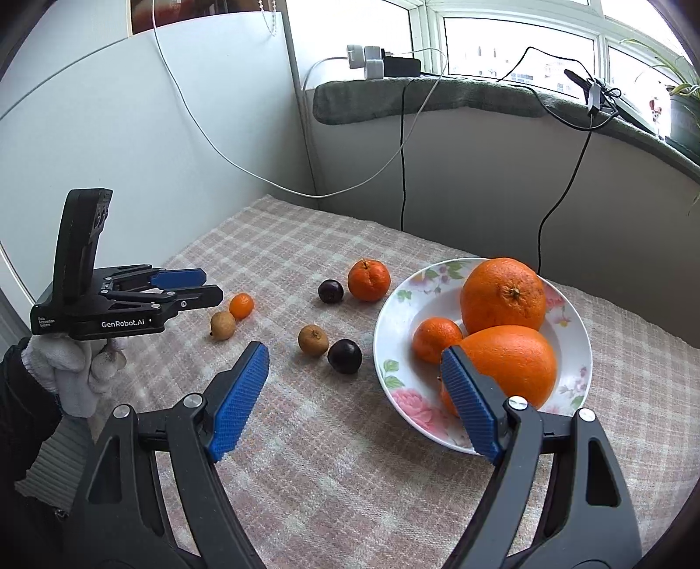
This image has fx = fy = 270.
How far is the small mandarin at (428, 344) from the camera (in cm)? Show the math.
True size ≈ 3.8 cm
Opposite edges: (415, 358), (452, 320)
Size in pixels = √((452 - 415)² + (358 - 320)²) = 53 px
Depth = focal length · true size / size in pixels = 270 · 3.8 / 53 = 19.4 cm
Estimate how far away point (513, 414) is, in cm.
6.3
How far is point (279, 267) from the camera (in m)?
0.33
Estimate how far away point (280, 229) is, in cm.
39.6
